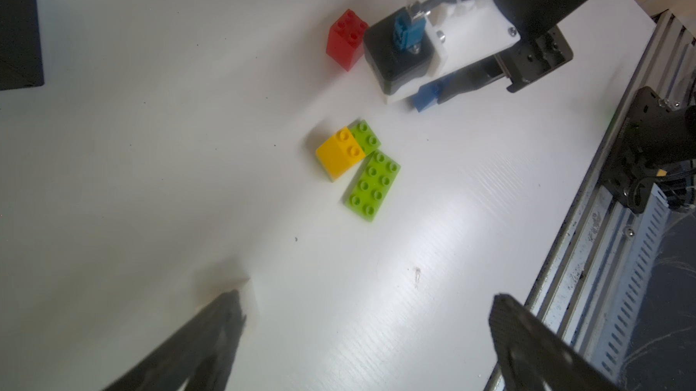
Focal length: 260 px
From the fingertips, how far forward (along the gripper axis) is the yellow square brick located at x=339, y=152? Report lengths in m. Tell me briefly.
Still 0.14 m.
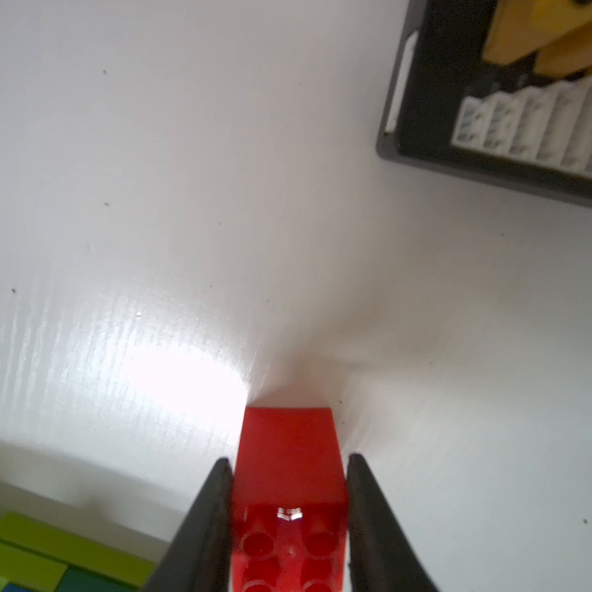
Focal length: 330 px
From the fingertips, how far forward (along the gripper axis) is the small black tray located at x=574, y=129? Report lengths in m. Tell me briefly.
Still 0.03 m.
